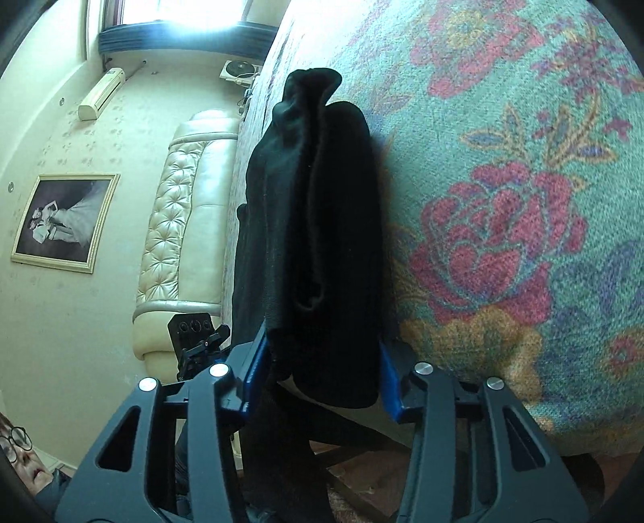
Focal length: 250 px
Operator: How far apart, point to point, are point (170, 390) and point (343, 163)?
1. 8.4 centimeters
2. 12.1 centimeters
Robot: 2.
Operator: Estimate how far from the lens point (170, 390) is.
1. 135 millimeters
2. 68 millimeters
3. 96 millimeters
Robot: 2.
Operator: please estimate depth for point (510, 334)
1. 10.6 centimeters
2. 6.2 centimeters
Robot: 2.
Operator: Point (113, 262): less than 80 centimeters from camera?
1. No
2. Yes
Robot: 1.
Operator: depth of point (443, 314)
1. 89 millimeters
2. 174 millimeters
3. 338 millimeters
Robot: 1.
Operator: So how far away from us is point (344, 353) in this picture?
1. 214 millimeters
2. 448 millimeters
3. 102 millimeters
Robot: 3.
